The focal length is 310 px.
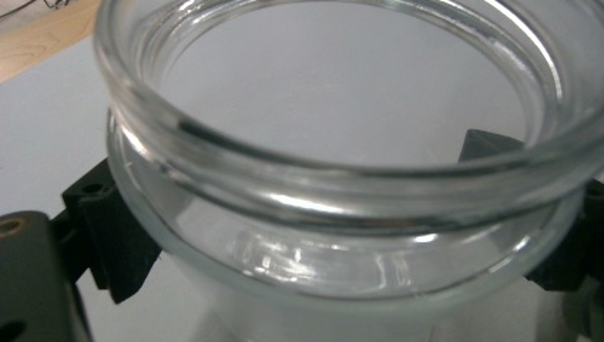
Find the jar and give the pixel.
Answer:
[342,177]

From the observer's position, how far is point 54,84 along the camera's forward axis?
0.21 metres

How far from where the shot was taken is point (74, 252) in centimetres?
6.9

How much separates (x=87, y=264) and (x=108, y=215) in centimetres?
1.4

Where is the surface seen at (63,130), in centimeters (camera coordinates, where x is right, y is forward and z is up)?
(-14.7, 18.8, 2.5)

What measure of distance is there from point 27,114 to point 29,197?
0.224 feet

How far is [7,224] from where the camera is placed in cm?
6.8

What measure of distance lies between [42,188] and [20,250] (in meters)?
0.13

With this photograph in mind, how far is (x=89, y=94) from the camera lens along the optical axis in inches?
8.17

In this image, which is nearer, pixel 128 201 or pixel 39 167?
pixel 128 201

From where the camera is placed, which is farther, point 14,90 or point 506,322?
point 14,90

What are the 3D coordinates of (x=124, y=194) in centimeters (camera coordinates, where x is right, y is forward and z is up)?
(-4.3, 7.4, -0.6)

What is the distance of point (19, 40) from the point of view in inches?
10.57

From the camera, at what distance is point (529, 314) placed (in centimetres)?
11.8

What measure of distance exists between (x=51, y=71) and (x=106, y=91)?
0.168 ft

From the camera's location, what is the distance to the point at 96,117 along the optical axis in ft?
0.64

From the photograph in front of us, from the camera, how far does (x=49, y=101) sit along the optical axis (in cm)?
20.2

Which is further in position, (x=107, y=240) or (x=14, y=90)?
(x=14, y=90)
